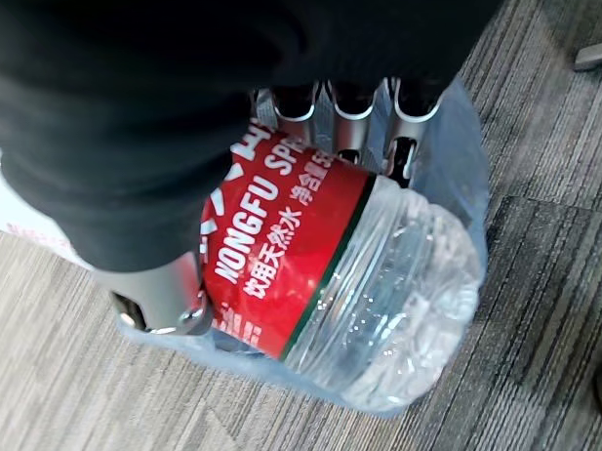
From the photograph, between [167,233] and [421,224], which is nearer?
[167,233]

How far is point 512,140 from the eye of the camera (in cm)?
33.6

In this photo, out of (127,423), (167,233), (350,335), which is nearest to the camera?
(167,233)

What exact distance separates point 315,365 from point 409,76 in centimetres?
7.7

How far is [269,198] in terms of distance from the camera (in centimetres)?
8.2

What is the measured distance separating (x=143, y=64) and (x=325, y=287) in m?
0.061

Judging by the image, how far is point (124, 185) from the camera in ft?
0.159

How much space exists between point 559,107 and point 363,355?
376 millimetres

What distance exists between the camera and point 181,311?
0.079m

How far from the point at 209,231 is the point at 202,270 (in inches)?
0.45

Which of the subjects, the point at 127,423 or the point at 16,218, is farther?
the point at 127,423

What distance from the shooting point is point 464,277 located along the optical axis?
88mm

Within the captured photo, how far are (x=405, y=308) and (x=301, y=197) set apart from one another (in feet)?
0.134

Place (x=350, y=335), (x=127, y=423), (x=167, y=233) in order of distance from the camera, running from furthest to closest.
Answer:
(x=127, y=423)
(x=350, y=335)
(x=167, y=233)

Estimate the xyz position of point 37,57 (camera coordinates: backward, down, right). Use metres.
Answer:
(-0.037, -0.021, -0.033)

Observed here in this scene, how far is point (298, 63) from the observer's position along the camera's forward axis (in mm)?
56

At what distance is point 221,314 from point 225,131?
59 mm

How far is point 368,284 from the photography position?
8.0cm

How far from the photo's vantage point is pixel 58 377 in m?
0.692

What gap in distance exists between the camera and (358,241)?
0.081 m

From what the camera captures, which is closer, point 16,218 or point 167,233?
point 167,233

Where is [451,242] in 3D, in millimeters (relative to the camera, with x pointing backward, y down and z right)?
(-89, 5, 43)

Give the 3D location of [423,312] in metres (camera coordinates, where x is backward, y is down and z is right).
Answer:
(-0.084, 0.024, 0.034)
